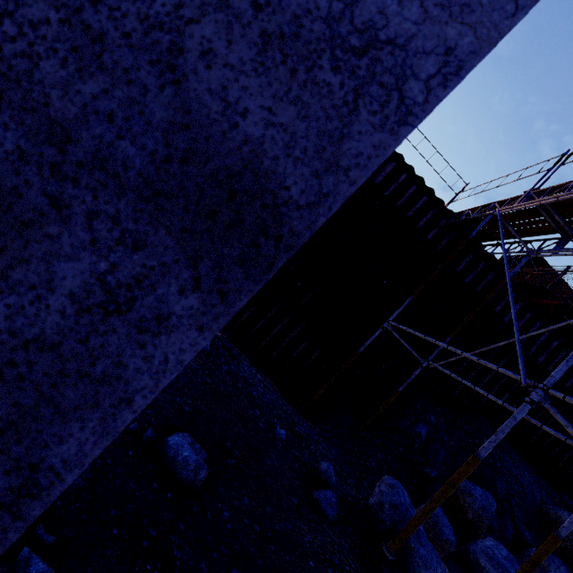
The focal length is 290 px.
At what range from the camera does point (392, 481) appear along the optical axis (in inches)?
177

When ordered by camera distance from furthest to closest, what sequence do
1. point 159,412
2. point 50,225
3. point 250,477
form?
1. point 250,477
2. point 159,412
3. point 50,225

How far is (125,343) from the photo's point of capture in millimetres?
418

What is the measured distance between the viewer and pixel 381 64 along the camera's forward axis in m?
0.42

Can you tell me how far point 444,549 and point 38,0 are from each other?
7.76m

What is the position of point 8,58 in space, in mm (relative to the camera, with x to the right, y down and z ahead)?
(-369, -302, 380)

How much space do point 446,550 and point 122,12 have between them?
771 centimetres

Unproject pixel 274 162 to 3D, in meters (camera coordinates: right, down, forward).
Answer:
(-0.02, -0.18, 0.42)

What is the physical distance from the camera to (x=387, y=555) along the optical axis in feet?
10.4

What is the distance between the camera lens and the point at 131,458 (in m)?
2.39

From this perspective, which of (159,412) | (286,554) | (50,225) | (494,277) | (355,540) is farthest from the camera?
(494,277)

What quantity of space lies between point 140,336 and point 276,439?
4.88 meters

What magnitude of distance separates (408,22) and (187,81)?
1.10 feet

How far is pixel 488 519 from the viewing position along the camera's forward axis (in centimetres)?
644

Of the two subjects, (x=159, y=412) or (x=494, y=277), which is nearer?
(x=159, y=412)

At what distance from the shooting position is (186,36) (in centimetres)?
40

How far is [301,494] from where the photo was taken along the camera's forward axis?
3758 mm

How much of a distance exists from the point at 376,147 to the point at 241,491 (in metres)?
3.62

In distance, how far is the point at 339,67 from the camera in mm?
417

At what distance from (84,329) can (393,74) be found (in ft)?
1.92

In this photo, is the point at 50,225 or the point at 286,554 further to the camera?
the point at 286,554

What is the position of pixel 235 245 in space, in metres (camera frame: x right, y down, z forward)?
(-0.08, -0.06, 0.42)

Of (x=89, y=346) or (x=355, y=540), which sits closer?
(x=89, y=346)
